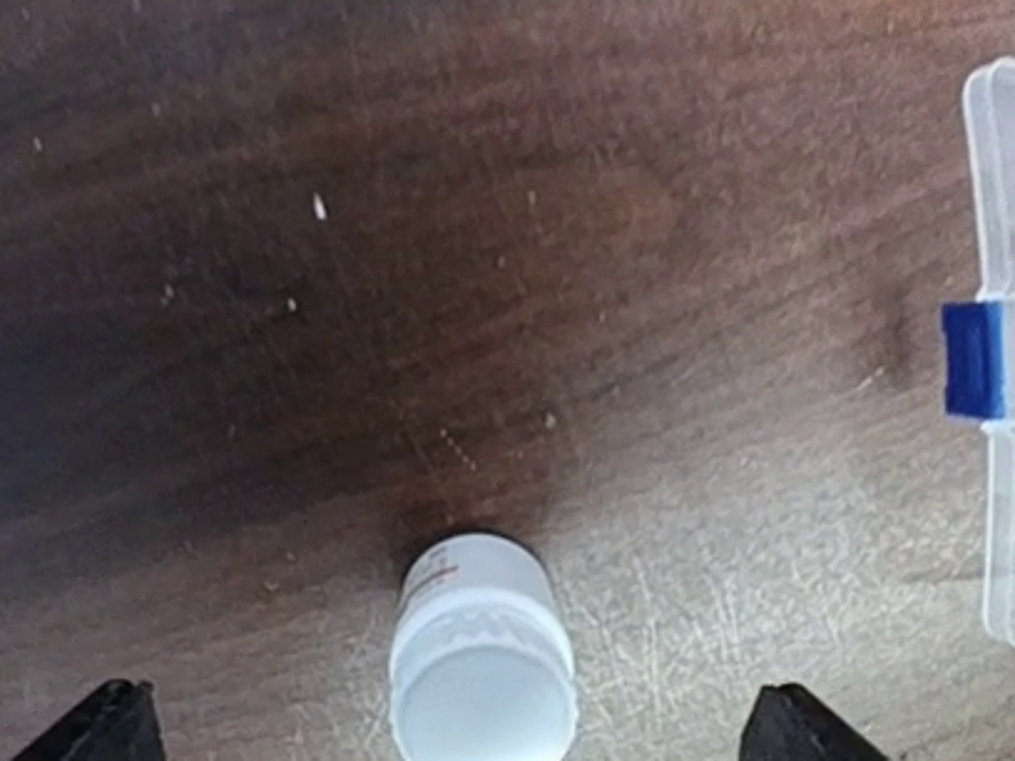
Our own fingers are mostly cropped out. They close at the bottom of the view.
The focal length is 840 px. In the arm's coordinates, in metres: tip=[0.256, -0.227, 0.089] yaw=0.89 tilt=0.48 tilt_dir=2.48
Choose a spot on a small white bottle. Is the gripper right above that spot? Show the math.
Small white bottle: at (481, 655)
Going straight down, the gripper lands at: (455, 667)
Gap right in the image: about 0.004 m
Gap up in the image: about 0.002 m
Image right, in the arm's axes = (cos(yaw), sin(yaw)) = (cos(0.89), sin(0.89)) = (0.629, 0.777)
Image up, in the arm's axes = (-sin(yaw), cos(yaw)) = (-0.777, 0.629)
Move = gap right * image right + gap up * image up = 0.004 * (0.629, 0.777) + 0.002 * (-0.777, 0.629) = (0.001, 0.004) m
Goal = tip + move = (0.256, -0.227) + (0.001, 0.004) = (0.257, -0.223) m
Length of the move = sqrt(0.001^2 + 0.004^2) = 0.004 m
Lined up (within 0.02 m)? 0.004 < 0.02, so yes
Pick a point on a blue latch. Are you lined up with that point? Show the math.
Blue latch: at (973, 324)
Going straight down, the gripper lands at: (455, 667)
Gap right in the image: about 0.108 m
Gap up in the image: about 0.053 m
Image right, in the arm's axes = (cos(yaw), sin(yaw)) = (cos(0.89), sin(0.89)) = (0.629, 0.777)
Image up, in the arm's axes = (-sin(yaw), cos(yaw)) = (-0.777, 0.629)
Move = gap right * image right + gap up * image up = 0.108 * (0.629, 0.777) + 0.053 * (-0.777, 0.629) = (0.027, 0.117) m
Goal = tip + move = (0.256, -0.227) + (0.027, 0.117) = (0.283, -0.110) m
Length of the move = sqrt(0.027^2 + 0.117^2) = 0.120 m
Lined up (within 0.02 m)? 0.120 >= 0.02, so no
